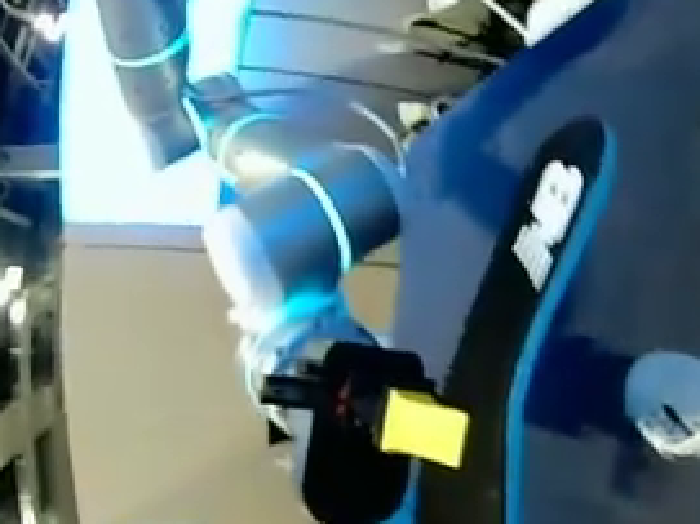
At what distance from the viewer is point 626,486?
39.3cm

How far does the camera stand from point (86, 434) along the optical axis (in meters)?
2.333

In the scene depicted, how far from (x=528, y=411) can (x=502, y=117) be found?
1.348 feet

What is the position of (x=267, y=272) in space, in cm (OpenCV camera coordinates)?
(-6.6, 0.7, 43.5)

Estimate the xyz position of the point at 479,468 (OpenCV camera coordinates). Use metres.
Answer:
(0.046, 0.074, 0.181)

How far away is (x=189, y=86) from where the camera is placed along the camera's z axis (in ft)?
2.312

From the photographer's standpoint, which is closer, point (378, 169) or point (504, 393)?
point (504, 393)

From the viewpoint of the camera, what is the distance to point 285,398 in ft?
0.936

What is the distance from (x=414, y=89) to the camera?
238.0 centimetres

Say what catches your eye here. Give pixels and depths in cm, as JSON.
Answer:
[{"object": "insole", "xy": [497, 450], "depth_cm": 17.1}]

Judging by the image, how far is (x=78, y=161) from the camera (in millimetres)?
1882

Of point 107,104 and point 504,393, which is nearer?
point 504,393

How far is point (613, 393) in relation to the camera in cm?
43.7

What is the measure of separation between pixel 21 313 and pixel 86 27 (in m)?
4.268

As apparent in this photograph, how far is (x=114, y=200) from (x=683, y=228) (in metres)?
2.029

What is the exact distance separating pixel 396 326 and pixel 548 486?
594 millimetres

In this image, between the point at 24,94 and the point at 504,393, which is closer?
the point at 504,393

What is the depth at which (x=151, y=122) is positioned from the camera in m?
0.685
